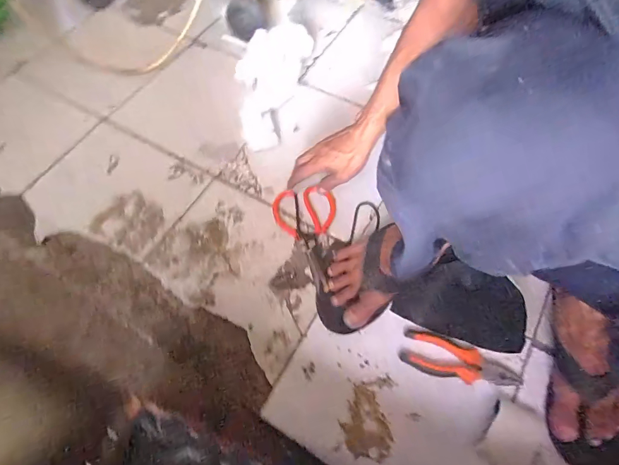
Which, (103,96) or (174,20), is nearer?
(103,96)

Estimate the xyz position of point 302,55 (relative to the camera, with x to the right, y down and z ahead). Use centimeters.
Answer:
(-1.5, -38.8, 80.1)

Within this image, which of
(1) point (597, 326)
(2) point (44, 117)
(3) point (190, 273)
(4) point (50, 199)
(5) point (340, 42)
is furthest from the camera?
(5) point (340, 42)

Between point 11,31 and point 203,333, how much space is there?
932mm

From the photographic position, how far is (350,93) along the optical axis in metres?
0.773

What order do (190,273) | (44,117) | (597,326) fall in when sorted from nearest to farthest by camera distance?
(597,326), (190,273), (44,117)

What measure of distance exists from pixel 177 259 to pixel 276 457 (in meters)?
0.339

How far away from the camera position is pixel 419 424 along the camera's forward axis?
0.497 meters

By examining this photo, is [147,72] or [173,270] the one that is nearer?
[173,270]

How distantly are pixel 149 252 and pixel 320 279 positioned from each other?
0.298 metres

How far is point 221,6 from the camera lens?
87.8cm

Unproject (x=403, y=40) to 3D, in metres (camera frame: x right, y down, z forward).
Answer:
(0.115, -0.235, 0.446)

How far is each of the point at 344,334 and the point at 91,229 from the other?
1.580 ft

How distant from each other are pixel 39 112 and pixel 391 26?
0.812m

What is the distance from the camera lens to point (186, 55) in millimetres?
859

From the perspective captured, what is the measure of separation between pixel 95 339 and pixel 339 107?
61.3 centimetres

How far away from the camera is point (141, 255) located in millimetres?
621

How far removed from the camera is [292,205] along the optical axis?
0.651 m

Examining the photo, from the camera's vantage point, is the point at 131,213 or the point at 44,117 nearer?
the point at 131,213

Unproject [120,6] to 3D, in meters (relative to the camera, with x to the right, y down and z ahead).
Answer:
(-0.500, -0.599, 0.967)

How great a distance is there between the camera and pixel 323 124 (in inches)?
29.33

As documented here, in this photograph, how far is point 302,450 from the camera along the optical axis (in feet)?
1.593

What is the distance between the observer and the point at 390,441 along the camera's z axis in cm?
48.8
